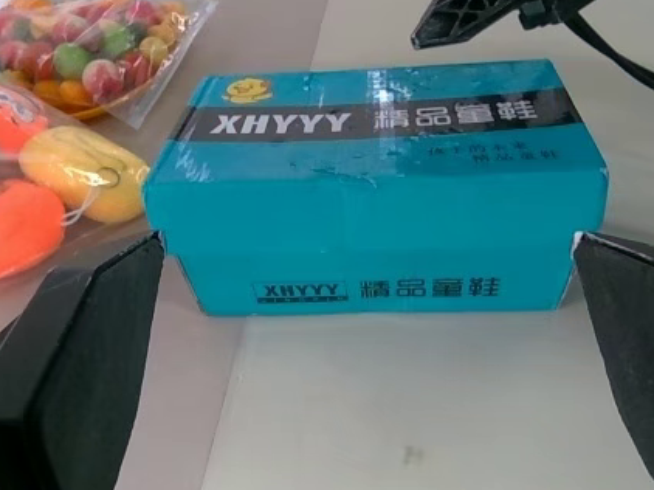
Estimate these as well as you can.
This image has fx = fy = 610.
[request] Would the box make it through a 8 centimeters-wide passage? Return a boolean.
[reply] False
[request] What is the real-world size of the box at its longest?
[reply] About 20.9 centimeters.
